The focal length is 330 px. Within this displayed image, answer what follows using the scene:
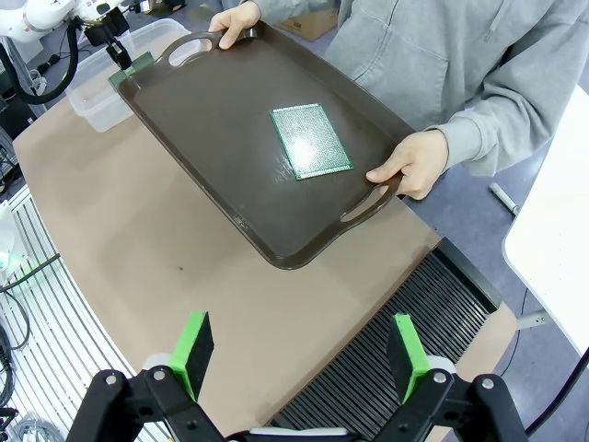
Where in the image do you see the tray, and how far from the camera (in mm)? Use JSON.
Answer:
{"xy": [211, 111], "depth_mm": 486}

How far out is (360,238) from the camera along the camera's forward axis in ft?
2.029

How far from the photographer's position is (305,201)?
17.62 inches

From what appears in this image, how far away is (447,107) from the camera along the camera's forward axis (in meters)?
0.557

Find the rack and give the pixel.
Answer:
(414, 322)

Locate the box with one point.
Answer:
[97, 98]

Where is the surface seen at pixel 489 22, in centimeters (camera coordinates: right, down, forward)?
(30.6, -32.3, 38.5)

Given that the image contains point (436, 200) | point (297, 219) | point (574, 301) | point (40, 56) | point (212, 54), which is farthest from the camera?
point (40, 56)

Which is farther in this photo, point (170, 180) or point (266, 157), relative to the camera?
point (170, 180)

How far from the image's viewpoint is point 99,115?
1.971ft

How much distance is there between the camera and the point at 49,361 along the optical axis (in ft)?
1.911

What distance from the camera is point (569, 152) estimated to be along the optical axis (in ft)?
2.612

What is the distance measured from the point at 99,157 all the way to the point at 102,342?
410 mm

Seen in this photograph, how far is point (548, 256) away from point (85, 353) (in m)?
1.122

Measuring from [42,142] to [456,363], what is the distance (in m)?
1.057

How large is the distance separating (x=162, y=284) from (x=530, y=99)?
0.719m

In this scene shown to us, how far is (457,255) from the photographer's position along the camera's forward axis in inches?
22.79

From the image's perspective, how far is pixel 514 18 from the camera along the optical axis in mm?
354

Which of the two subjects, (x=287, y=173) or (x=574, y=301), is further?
(x=574, y=301)

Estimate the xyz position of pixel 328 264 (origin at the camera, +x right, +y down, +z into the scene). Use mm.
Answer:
(59, 67, 594)
